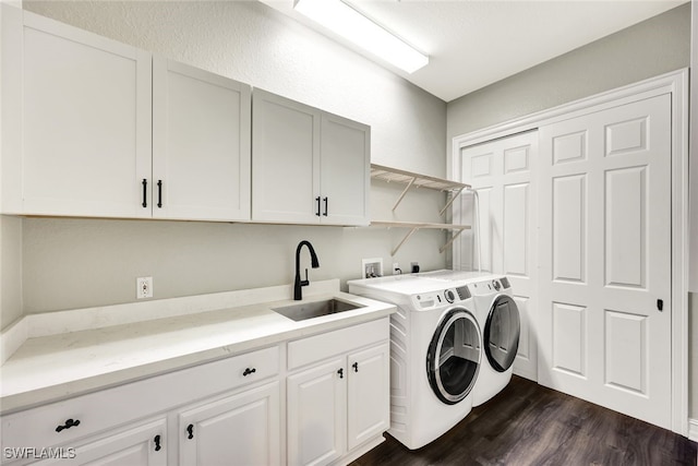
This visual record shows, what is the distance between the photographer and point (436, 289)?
6.43 ft

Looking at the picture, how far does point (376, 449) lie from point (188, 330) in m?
1.39

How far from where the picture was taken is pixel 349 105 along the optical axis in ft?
8.03

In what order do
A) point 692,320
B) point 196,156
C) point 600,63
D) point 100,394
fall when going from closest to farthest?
point 100,394, point 196,156, point 692,320, point 600,63

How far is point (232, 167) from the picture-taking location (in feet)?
4.90

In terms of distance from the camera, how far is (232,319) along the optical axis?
1556 millimetres

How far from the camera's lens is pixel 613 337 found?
2.19 metres

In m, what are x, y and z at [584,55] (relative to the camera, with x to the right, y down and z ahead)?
(1.94, -1.47, 2.35)

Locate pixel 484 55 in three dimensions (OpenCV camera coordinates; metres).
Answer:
(1.18, -1.55, 2.48)

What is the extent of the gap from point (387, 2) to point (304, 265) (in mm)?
1917

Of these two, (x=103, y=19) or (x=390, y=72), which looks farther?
(x=390, y=72)

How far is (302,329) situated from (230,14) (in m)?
1.99

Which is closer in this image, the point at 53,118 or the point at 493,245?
the point at 53,118

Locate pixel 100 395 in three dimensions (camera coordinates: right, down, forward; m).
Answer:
(-0.84, 0.55, 0.96)

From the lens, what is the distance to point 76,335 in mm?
1293

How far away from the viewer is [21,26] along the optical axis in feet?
3.39

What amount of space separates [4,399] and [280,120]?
1529 mm

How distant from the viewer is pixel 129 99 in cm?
122

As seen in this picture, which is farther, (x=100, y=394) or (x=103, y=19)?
(x=103, y=19)

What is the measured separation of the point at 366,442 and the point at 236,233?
1.56 meters

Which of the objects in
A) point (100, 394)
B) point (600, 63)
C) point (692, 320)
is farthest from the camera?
point (600, 63)

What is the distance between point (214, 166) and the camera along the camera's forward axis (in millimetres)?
1434

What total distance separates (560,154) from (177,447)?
3.25m
